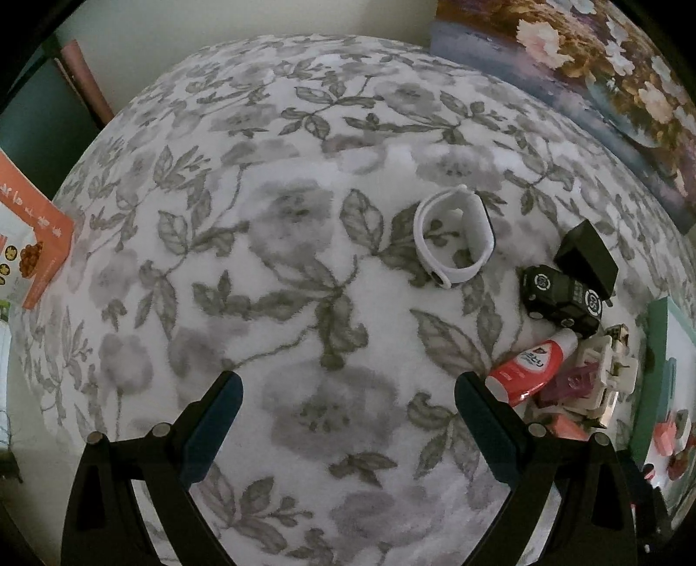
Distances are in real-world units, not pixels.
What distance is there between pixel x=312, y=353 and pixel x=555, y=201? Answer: 0.231 m.
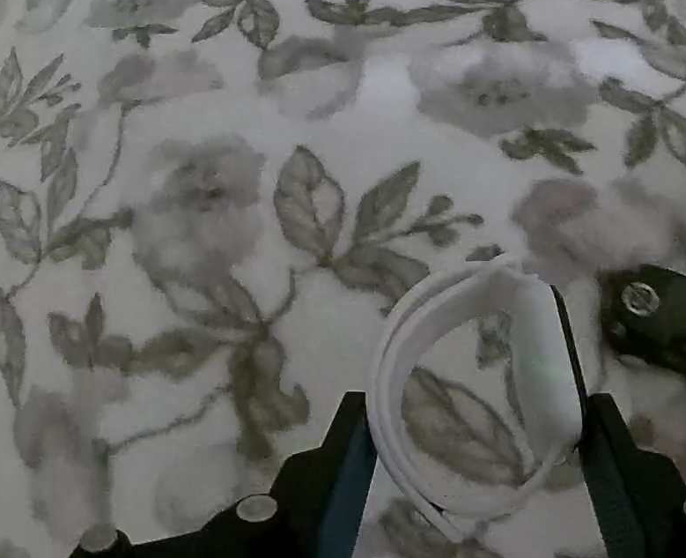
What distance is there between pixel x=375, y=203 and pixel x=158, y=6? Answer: 0.176 m.
